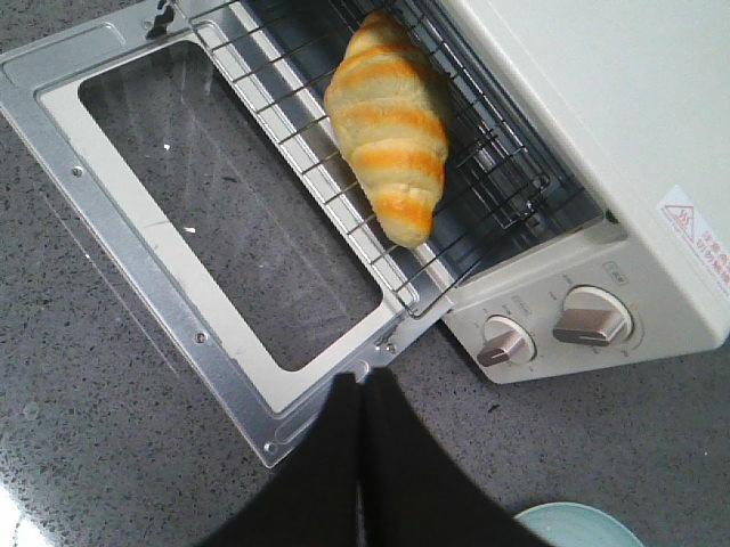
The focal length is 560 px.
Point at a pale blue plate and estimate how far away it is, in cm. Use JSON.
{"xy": [566, 524], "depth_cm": 41.4}
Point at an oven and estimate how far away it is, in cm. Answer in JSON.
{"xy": [574, 255], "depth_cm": 28.6}
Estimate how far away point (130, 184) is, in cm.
33.7
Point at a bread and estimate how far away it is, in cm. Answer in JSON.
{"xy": [386, 99], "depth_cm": 32.2}
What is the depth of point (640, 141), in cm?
27.4
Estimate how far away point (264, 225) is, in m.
0.399
